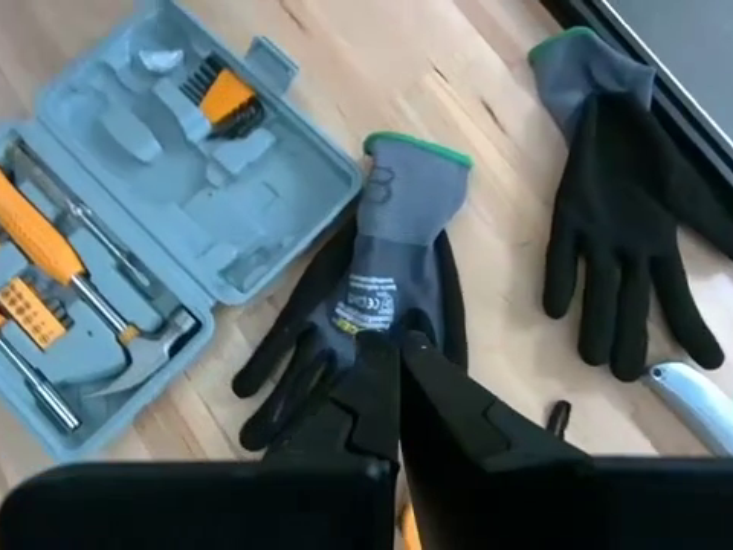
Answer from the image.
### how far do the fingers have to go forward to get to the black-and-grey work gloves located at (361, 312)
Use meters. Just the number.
0.180

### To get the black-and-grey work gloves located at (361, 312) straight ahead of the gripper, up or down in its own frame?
down

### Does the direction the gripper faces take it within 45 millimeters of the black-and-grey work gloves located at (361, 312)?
No.

